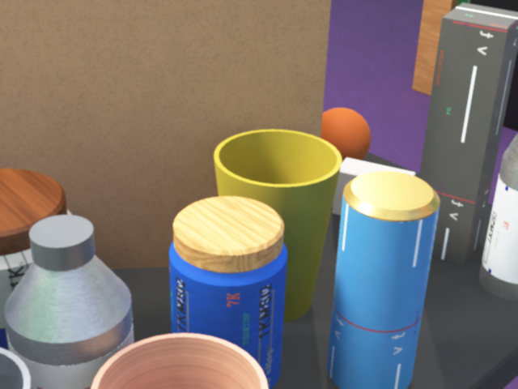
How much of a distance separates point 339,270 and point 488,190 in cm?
21.3

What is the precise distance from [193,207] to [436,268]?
0.24 metres

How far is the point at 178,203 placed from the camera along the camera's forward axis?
0.59 m

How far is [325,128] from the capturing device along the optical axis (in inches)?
28.77

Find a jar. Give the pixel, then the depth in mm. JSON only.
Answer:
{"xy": [231, 276], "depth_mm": 439}

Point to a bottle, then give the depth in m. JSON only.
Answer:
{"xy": [67, 307], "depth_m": 0.384}

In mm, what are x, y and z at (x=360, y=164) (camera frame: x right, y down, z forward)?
(85, -25, 678)

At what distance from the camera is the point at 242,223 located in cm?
45.6

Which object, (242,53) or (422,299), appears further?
(242,53)

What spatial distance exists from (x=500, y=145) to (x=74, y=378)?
2.80 metres

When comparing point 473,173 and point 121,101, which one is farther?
point 473,173

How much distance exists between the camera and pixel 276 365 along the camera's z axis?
19.24 inches

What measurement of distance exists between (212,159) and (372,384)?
0.19m

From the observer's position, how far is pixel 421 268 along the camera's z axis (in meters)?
0.45

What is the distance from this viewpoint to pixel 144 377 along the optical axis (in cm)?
41.1

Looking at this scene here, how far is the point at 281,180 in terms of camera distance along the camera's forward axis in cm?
57.4

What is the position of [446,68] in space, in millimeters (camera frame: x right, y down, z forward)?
(130, -88, 566)

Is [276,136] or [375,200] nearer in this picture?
[375,200]

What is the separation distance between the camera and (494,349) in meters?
0.54
